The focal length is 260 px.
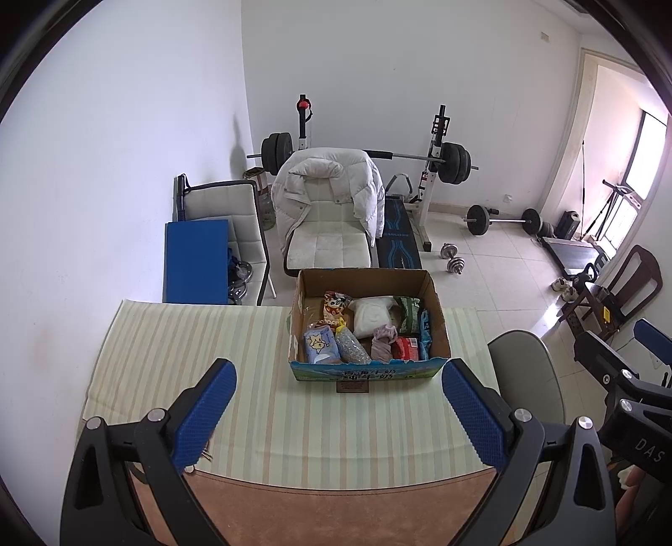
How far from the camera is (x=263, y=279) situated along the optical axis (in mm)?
1180

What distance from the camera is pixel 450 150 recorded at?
1.543 m

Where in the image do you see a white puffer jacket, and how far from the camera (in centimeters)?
(363,183), 127.2 centimeters

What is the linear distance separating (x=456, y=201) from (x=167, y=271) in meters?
2.441

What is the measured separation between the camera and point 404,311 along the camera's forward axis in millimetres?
634

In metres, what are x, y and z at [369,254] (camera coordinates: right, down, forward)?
(0.150, -0.150, 1.268)

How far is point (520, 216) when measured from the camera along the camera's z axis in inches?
90.87

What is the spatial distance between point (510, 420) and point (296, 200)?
1389 mm

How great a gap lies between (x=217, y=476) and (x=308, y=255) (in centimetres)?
104.4

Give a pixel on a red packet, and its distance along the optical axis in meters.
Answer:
(406, 347), 0.570 meters

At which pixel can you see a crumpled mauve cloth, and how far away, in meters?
(383,342), 0.562 meters

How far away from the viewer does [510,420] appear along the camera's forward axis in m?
0.067

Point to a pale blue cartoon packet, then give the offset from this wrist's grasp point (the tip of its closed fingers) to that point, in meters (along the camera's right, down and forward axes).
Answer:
[318, 345], offset (-0.047, 0.104, 0.448)

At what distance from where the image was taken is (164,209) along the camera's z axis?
905mm

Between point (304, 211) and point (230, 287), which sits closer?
point (230, 287)

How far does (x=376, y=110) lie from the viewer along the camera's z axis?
5.449ft

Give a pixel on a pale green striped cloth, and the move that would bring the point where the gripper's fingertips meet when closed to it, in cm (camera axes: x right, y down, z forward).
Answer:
(177, 361), offset (-43.1, 17.0, 43.5)

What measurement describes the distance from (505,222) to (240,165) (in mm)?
2670

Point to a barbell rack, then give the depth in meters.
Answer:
(437,156), 1.653 meters

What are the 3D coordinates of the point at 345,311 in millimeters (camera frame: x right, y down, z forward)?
(15, 67, 668)

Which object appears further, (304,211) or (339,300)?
(304,211)

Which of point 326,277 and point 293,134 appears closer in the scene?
point 326,277

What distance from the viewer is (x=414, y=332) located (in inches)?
23.98
